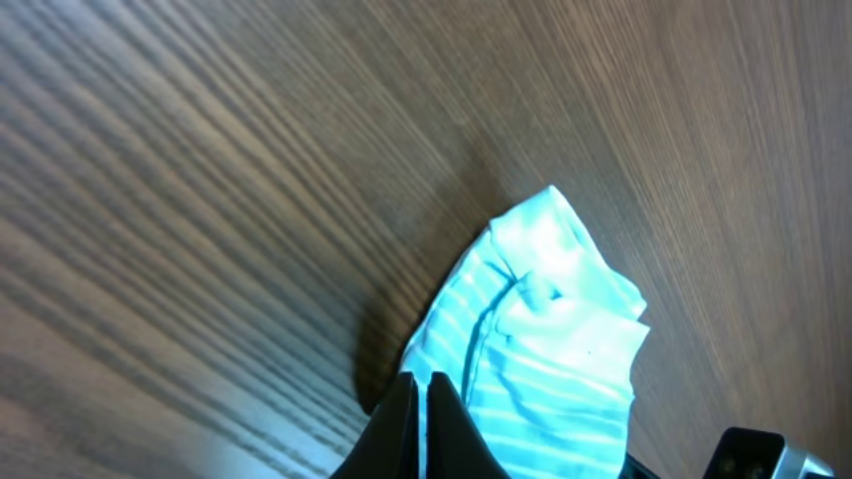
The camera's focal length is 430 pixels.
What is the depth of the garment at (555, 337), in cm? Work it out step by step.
Actual size ≈ 10.3 cm
Opposite edges: (428, 314), (635, 352)
Apparent size = √((635 - 428)² + (352 - 314)²) = 210 px
Distance from the camera = focal length × actual size / apparent size = 430 × 10.3 / 210 = 21.1 cm
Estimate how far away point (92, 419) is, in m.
0.164
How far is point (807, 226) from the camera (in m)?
0.358
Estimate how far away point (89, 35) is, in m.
0.129
